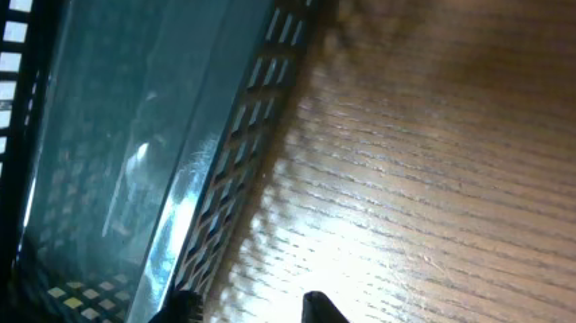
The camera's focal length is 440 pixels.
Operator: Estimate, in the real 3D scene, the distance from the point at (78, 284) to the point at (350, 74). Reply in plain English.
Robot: The straight-line distance between the point at (78, 284) and the point at (350, 74) is 15.9cm.
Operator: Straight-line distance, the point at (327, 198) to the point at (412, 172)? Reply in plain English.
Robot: The actual distance between the point at (327, 198) and the point at (412, 172) is close to 3.1cm.
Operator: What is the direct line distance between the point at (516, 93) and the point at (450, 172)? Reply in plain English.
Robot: The point at (516, 93) and the point at (450, 172) are 3.1cm apart.
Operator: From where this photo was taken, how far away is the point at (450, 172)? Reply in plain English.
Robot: The scene depth at the point at (450, 172) is 15.1cm.
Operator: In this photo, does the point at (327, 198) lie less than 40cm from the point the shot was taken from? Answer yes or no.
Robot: yes
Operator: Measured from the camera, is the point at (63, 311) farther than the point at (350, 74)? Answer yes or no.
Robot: yes
